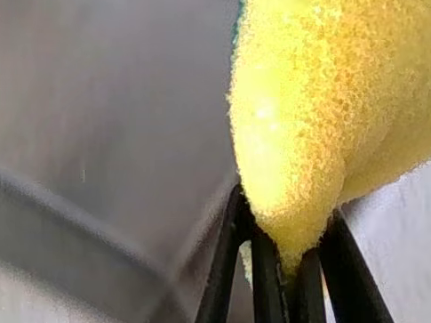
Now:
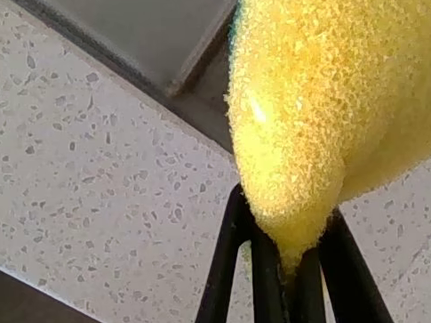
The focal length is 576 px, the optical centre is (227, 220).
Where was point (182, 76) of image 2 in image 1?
[192, 253]
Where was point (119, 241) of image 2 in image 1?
out of view
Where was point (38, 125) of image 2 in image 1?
out of view
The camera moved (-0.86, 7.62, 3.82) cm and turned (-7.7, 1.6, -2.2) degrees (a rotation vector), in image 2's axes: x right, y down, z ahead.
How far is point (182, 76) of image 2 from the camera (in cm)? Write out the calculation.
Match in image 1: (192, 253)
Lens distortion: small
Without the rotation = (192, 253) rotated by (7.7, -1.6, 2.2) degrees = (176, 174)
Parallax in y = 174 - 76 = 98 px
Pixels from centre = 174 - 220 = -46 px
Depth = (focal length · move down - pixels from centre · move ahead) / parallax = (576 · 7.62 - (-46) · 3.82) / 98 = (4389.12 - (-175.72)) / 98 = 4564.84 / 98 = 46.6 cm
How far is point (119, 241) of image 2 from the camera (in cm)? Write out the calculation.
Match in image 1: out of view, so can't triangulate
Depth ≈ 27.4 cm
